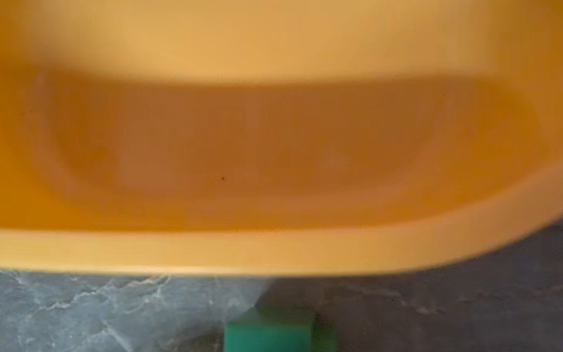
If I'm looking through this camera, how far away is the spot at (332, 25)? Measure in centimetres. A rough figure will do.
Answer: 12cm
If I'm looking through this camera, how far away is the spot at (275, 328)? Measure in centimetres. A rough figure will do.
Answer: 8cm
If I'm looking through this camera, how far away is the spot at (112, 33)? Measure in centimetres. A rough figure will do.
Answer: 13cm
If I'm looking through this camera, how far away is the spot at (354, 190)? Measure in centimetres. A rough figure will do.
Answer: 11cm
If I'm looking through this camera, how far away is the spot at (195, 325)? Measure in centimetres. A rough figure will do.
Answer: 12cm
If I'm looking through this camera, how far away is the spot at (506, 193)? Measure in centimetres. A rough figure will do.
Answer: 5cm
